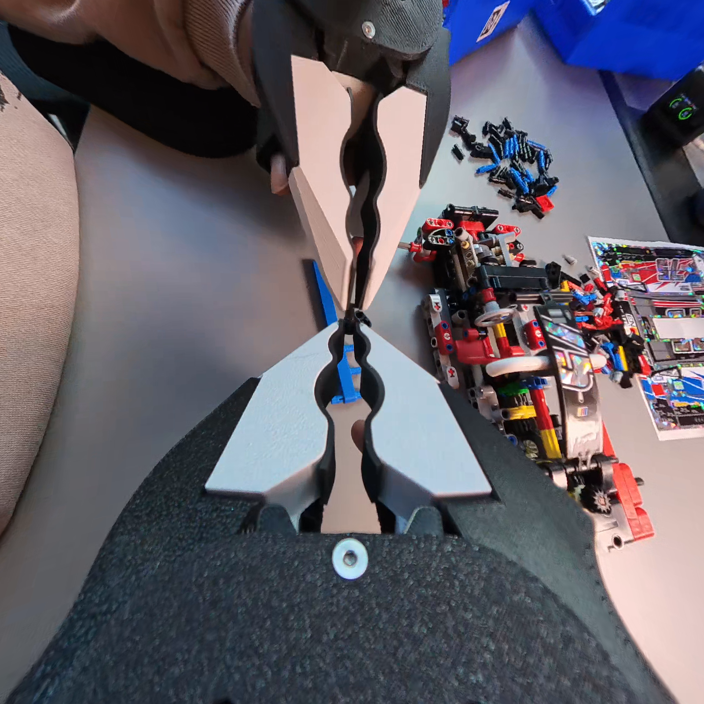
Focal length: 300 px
Say whether the point at 395,307 is located less than 400mm from the camera that shot this. Reply YES or NO.
YES

What's the distance to the point at 536,56 from the camera position in mm?
401

Okay, the point at 699,213 versus the point at 527,193: which one's closer to the camera?
point at 527,193

Estimate depth: the point at 88,145. In mm, please.
200

What's the range from the camera to the point at 233,352 in mm?
184

the point at 536,131 further than 500mm from cam
Reply YES or NO.
NO

